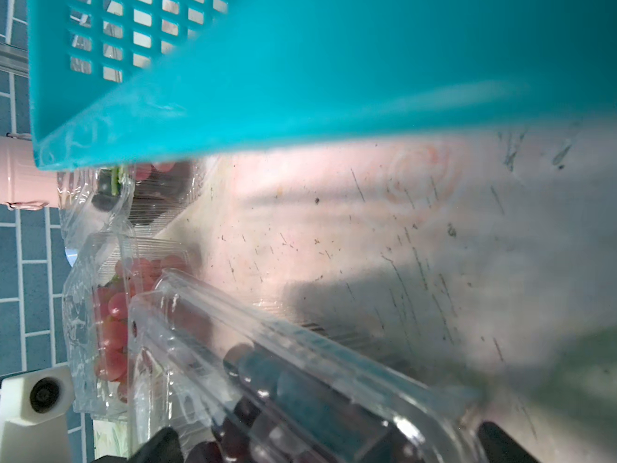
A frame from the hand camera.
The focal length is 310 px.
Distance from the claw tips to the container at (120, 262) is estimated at 19.9 centimetres.
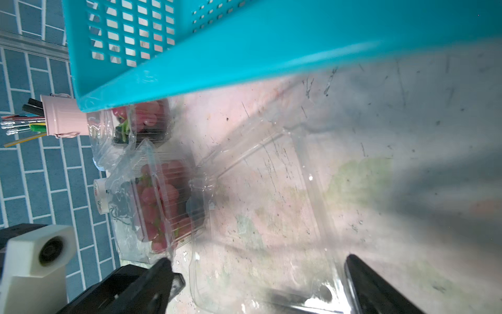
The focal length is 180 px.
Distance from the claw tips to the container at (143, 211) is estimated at 16.5 centimetres.
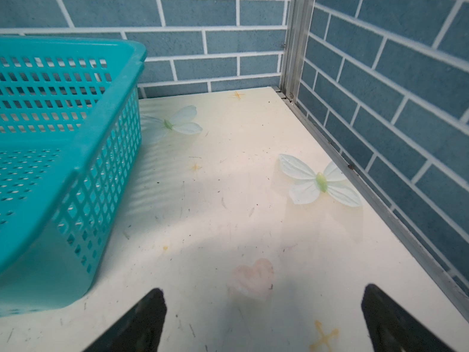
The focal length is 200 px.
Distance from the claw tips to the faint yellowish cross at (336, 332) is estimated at 10.6 centimetres.
